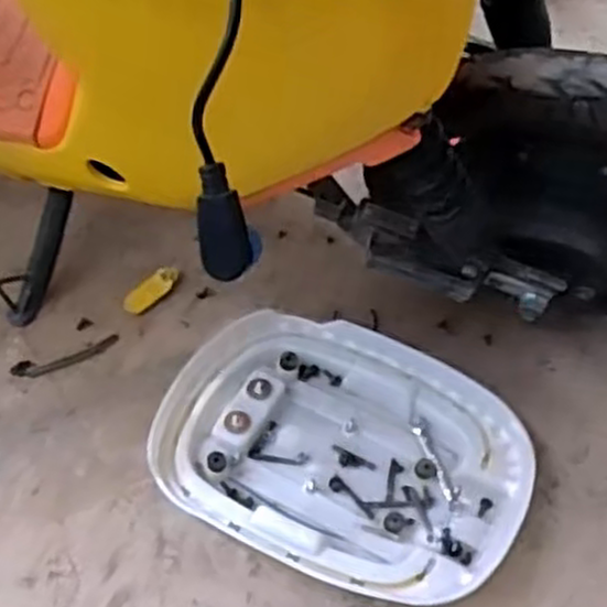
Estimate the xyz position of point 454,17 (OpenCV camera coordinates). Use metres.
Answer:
(0.081, -0.153, 0.491)

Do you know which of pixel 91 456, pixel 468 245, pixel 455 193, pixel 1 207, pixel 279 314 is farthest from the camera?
pixel 1 207

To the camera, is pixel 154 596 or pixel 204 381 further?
pixel 204 381

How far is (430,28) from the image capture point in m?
0.49

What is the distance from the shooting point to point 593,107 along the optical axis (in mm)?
654

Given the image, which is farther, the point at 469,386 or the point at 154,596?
the point at 469,386

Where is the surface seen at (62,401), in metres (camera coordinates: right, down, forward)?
(-0.256, 0.105, 0.898)

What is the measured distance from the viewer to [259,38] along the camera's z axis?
54.0cm

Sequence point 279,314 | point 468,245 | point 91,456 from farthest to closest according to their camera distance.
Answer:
point 279,314 → point 91,456 → point 468,245

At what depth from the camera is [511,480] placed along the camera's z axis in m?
0.81

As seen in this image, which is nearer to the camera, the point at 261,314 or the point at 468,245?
the point at 468,245

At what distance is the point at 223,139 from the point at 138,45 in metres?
0.09

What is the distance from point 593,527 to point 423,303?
313 millimetres

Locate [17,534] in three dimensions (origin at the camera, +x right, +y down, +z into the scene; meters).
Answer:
(-0.275, 0.222, 0.797)

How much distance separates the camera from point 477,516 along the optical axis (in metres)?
0.81

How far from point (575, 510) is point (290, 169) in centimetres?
44.0

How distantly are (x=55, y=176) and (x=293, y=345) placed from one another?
11.59 inches

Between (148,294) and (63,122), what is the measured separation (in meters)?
0.23

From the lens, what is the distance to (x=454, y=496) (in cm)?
82.5

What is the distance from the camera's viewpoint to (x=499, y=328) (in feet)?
3.16

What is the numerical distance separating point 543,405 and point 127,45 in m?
0.56

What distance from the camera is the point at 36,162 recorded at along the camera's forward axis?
0.83m

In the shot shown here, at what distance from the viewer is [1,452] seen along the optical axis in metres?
0.85
